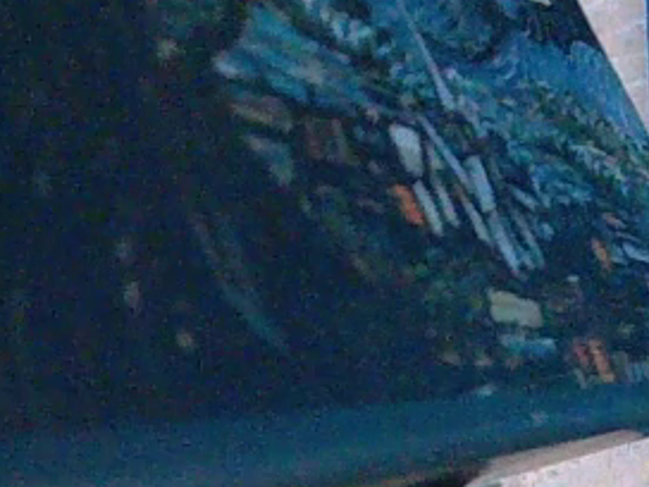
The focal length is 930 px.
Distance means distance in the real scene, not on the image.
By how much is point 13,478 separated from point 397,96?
5.3cm

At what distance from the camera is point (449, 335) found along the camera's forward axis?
7.3 centimetres

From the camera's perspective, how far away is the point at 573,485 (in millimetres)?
423

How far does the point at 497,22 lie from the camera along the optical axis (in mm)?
111

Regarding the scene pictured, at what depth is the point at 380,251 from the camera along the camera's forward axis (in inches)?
2.82

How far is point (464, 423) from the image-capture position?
0.07m

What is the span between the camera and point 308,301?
63 millimetres

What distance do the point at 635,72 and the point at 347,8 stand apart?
488mm

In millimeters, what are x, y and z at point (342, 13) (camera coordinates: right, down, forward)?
(1, -20, 85)

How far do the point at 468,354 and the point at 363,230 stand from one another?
0.043 ft

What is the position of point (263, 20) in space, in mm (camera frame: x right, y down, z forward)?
(-5, -17, 75)

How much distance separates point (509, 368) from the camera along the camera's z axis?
0.08m

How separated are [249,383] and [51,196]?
0.02 metres

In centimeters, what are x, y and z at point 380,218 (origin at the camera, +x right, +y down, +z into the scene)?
(0.4, -0.2, 7.4)

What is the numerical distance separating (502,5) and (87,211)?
0.07 meters

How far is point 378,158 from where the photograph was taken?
0.08 metres

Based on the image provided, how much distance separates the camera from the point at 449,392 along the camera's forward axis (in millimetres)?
70
